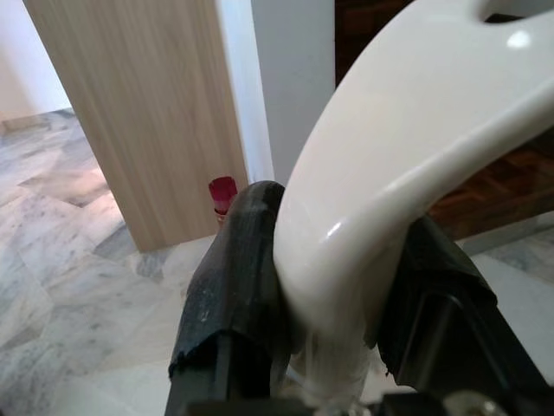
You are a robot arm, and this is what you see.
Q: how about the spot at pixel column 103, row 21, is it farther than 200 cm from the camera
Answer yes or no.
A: No.
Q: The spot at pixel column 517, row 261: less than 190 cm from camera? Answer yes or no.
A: Yes.
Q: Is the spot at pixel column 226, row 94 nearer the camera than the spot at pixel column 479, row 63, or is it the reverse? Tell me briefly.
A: I'd say the spot at pixel column 479, row 63.
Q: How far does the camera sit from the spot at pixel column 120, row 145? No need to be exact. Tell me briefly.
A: Estimated at 105 cm.
